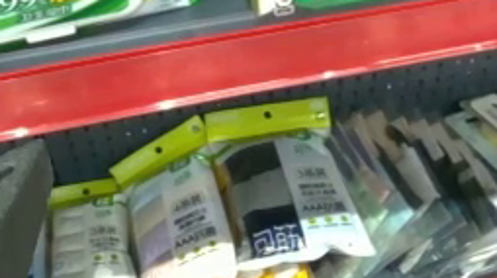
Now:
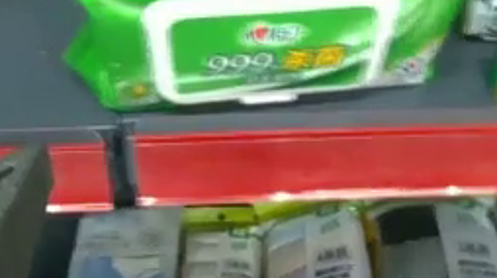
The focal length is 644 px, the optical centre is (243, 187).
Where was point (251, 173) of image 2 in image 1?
[50, 104]
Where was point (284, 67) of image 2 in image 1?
[52, 1]
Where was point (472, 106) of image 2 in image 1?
[231, 16]
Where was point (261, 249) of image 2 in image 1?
[125, 213]
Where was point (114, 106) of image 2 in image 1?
out of view
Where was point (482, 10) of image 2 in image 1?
out of view
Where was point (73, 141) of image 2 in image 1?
out of view
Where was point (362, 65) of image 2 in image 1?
out of view
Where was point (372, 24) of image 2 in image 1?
out of view
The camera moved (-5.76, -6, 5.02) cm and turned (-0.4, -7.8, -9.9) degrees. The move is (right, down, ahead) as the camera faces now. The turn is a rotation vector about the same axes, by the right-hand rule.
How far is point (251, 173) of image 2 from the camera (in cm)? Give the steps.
In image 1: (50, 104)
Lens distortion: small
With the camera's turn undone = (50, 104) rotated by (0.4, 7.8, 9.9) degrees = (159, 78)
Disparity in y = 78 - 173 = -95 px
Pixels from centre = 78 - 187 = -109 px
Depth = (focal length × move down - pixels from centre × move ahead) / disparity = (644 × (-6) - (-109) × 5.02) / (-95) = (-3864 - (-547.18)) / (-95) = -3316.82 / (-95) = 34.9 cm
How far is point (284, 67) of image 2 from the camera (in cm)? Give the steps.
In image 1: (52, 1)
Lens distortion: small
With the camera's turn undone = (52, 1) rotated by (0.4, 7.8, 9.9) degrees = (177, -21)
Disparity in x = 177 - 284 = -107 px
Pixels from centre = 177 - 243 = -66 px
Depth = (focal length × move right - pixels from centre × move ahead) / disparity = (644 × (-5.76) - (-66) × 5.02) / (-107) = (-3709.44 - (-331.32)) / (-107) = -3378.12 / (-107) = 31.6 cm
